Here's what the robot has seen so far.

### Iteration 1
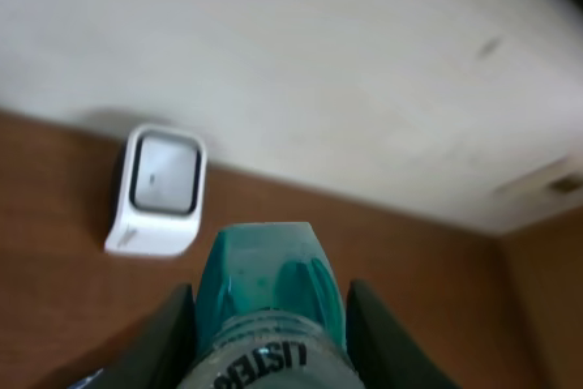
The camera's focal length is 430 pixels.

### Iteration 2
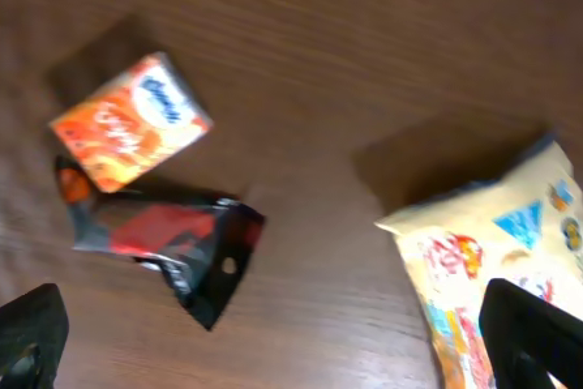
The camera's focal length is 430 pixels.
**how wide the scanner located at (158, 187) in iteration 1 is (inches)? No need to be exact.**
Somewhere near 4 inches.

